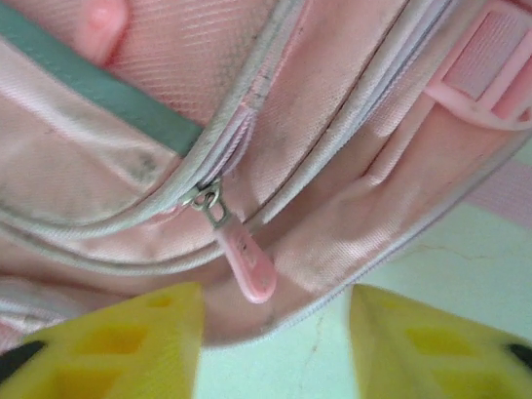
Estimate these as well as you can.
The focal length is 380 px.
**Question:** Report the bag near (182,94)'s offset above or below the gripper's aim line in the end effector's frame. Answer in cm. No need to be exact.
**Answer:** It's 4 centimetres up in the gripper's frame.

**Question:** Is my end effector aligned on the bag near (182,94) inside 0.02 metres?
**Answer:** no

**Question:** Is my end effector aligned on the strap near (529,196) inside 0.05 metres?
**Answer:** no

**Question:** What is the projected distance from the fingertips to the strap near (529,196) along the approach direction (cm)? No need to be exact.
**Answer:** 8 centimetres.

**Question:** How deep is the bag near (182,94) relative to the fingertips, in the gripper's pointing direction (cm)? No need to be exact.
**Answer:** It's 4 centimetres.

